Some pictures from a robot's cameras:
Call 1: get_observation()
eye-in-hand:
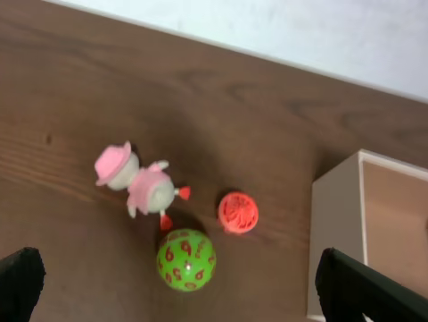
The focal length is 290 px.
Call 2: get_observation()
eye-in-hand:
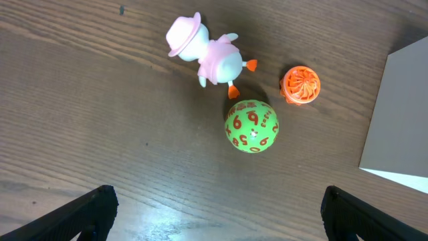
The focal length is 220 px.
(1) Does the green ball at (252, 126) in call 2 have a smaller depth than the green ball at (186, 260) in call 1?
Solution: yes
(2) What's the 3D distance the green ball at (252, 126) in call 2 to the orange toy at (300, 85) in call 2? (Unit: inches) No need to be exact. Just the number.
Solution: 4
